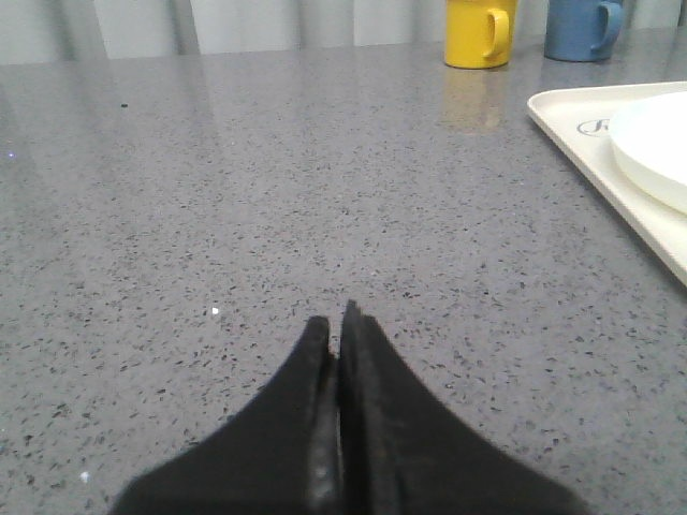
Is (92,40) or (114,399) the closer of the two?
(114,399)

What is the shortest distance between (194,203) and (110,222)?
0.153 ft

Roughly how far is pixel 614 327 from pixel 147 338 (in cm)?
17.9

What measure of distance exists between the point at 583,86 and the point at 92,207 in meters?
0.406

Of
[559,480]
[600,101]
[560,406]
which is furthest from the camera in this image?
[600,101]

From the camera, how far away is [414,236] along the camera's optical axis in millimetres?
262

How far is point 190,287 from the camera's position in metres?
0.237

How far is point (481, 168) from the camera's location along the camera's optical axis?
1.079 ft

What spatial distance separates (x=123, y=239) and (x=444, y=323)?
17.4cm

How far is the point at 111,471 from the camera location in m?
0.158

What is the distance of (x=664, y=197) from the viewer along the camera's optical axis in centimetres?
26.5

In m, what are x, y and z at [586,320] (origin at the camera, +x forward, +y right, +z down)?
(0.203, 0.093, 0.033)

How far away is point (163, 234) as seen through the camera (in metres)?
0.280

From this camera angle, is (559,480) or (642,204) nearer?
(559,480)

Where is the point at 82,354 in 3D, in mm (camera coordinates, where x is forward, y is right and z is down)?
(202, -100, 46)

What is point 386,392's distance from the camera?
0.084 metres

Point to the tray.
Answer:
(601, 161)

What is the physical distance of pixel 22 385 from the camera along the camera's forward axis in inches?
7.49
